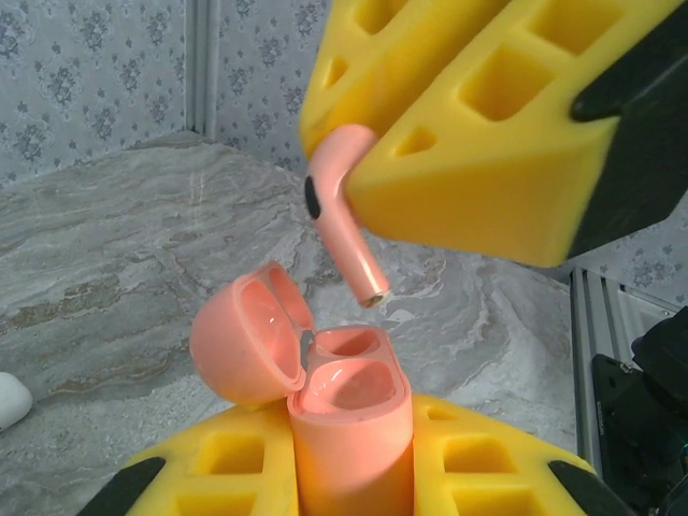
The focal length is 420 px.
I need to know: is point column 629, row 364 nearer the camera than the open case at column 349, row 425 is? No.
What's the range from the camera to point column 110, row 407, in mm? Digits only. 325
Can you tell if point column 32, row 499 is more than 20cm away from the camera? Yes.
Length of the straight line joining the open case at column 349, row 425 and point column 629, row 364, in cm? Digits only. 56.1
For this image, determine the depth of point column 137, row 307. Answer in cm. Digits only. 41.2
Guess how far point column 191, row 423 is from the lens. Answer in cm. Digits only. 33.0
